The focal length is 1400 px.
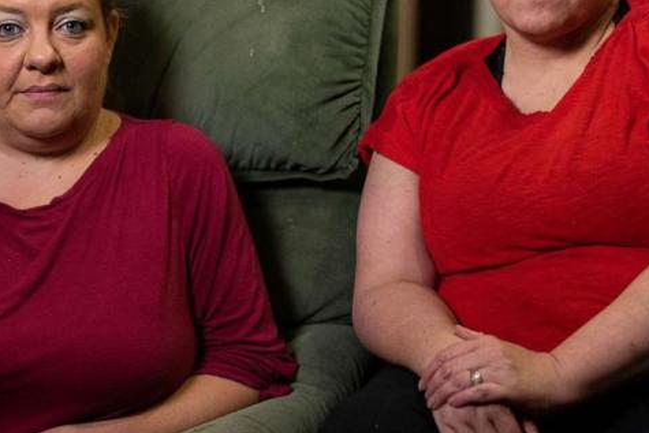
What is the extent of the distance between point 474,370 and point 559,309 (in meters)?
0.14

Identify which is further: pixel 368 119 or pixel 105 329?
pixel 368 119

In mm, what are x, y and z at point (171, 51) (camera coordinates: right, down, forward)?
(-204, -220, 1860)

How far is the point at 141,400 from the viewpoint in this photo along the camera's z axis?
1.52 meters

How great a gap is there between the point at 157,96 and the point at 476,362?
0.64 meters

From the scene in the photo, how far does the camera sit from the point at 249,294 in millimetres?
1609

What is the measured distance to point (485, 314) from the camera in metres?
1.57

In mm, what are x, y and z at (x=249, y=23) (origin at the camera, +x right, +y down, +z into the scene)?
(-99, -255, 1845)

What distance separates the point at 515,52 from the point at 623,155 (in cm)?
22

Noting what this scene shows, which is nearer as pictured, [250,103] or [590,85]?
[590,85]

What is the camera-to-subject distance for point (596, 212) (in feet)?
4.92

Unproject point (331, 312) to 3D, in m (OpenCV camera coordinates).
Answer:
(0.01, 0.13, 1.88)

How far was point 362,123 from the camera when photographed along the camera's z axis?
182 centimetres

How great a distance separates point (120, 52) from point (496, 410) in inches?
29.7

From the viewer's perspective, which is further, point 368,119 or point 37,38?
point 368,119

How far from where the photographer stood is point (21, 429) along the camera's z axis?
4.89ft

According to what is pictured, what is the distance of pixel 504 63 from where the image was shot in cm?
166

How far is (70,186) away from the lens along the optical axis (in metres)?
1.59

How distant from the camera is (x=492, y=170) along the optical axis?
155cm

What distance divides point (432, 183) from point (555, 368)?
28 centimetres

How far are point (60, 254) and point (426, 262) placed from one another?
1.40 ft
